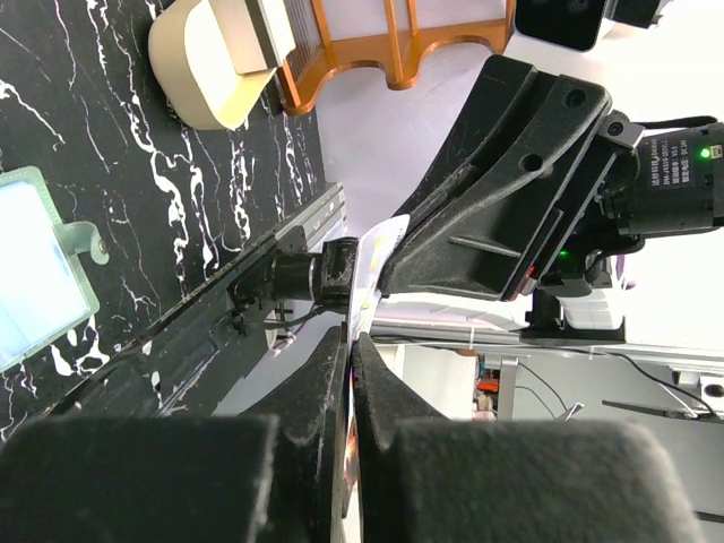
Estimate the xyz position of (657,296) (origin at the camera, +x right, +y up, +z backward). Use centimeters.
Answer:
(48.1, -3.5, -69.5)

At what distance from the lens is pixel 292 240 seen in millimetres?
622

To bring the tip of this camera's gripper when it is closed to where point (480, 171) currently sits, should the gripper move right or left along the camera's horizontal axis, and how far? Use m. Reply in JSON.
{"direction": "right", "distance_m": 0.056}

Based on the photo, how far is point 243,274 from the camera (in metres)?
0.511

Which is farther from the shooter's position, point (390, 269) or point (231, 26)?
point (231, 26)

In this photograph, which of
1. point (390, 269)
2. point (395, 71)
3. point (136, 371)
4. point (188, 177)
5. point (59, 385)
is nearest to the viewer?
point (390, 269)

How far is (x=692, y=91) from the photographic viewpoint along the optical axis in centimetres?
53.3

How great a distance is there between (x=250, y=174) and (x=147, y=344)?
0.236 m

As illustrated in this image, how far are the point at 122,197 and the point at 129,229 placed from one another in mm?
25

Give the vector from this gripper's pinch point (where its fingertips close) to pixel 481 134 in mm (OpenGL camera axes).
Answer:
(57, 80, -41)

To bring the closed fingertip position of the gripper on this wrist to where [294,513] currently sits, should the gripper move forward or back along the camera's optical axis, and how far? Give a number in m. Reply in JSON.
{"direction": "back", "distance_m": 0.099}

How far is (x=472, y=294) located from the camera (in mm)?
195

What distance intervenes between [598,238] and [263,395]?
0.432 m

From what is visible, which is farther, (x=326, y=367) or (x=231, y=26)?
(x=231, y=26)

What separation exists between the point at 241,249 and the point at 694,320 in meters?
0.699

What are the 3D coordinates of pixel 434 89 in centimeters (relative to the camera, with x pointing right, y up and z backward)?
(12.6, 28.7, -68.6)

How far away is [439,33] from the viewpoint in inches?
23.95

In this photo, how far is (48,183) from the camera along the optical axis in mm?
283

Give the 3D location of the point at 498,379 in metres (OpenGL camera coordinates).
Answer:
(0.287, -0.208, -0.880)

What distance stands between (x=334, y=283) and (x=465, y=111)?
13.05 inches

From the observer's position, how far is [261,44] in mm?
449

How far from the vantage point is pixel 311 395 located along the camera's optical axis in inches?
3.32

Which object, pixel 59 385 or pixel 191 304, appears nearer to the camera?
pixel 59 385

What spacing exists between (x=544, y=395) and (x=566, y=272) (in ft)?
2.084

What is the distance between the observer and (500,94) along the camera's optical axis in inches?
7.68

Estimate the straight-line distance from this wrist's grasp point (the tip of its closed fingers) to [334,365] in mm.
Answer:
48

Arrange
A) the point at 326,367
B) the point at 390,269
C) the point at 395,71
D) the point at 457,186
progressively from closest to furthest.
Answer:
the point at 326,367
the point at 390,269
the point at 457,186
the point at 395,71
